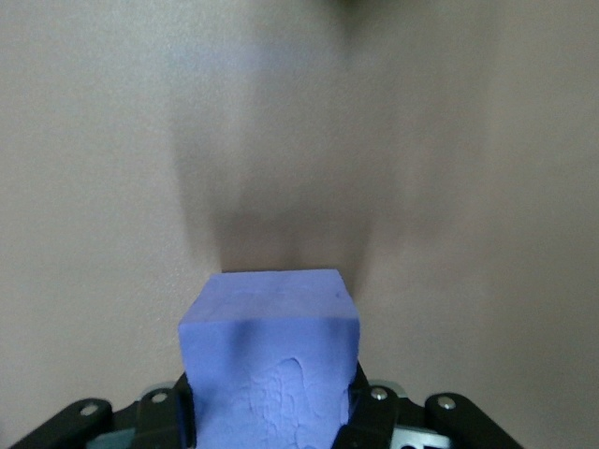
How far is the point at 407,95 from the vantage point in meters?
0.169

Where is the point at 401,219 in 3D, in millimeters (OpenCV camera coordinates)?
(51, -3, 185)

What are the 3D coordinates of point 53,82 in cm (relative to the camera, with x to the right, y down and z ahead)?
(-10.6, -6.1, 15.4)

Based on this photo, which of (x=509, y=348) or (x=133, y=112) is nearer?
(x=133, y=112)

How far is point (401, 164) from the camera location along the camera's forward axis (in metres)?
0.177

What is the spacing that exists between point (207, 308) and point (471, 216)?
0.463 ft

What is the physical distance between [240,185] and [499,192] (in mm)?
132

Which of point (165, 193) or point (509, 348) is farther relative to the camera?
point (509, 348)

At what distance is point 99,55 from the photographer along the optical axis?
15.3 cm

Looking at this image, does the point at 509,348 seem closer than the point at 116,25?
No

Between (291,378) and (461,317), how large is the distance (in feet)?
0.427

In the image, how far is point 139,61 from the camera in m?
0.155

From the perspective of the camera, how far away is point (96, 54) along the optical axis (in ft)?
0.500

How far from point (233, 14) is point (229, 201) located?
0.082 metres

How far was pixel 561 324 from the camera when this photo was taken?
0.211 m

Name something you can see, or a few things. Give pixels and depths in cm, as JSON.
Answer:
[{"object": "purple block", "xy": [271, 360], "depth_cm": 11.2}]

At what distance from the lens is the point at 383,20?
15.9 cm

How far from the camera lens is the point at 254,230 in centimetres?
17.9
